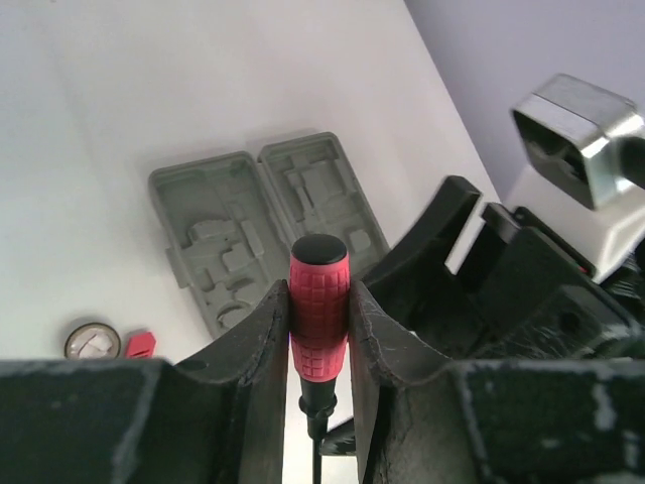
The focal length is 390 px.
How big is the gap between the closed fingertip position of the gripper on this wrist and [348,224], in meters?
0.363

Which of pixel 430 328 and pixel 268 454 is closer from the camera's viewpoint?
pixel 268 454

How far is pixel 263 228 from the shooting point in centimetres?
44.8

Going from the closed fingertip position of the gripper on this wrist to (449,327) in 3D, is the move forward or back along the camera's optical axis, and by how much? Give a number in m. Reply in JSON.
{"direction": "forward", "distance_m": 0.059}

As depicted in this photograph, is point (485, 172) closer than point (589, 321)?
No

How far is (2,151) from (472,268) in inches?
15.74

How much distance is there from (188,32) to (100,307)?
341 millimetres

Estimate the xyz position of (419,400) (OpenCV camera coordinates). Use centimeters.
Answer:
(1.1, 1.9, 4.6)

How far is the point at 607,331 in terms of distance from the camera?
0.422ft

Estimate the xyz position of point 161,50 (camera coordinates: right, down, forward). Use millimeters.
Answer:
(-190, -222, 450)

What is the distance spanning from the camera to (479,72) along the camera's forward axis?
0.723 meters

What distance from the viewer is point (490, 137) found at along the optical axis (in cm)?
74.6

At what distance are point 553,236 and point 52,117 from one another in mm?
430

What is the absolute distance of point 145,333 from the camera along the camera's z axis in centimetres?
35.9

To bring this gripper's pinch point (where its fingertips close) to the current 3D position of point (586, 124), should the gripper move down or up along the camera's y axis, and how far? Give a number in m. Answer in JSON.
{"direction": "up", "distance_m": 0.060}

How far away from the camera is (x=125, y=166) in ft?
1.295

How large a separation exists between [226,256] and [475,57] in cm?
60.7

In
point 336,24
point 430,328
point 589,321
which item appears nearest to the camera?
point 589,321

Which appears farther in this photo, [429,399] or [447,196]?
[447,196]

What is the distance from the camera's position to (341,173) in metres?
0.514

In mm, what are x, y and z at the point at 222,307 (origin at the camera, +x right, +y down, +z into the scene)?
(-104, 65, 396)

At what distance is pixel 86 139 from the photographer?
38.2 centimetres

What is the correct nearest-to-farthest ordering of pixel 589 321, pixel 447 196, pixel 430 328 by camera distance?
pixel 589 321
pixel 447 196
pixel 430 328

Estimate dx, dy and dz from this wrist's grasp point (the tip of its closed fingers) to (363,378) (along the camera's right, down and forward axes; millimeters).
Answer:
(11, 13, -60)

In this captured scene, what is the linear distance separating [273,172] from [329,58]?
235 mm

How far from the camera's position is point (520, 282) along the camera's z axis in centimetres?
17.1

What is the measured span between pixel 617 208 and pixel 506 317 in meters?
0.063
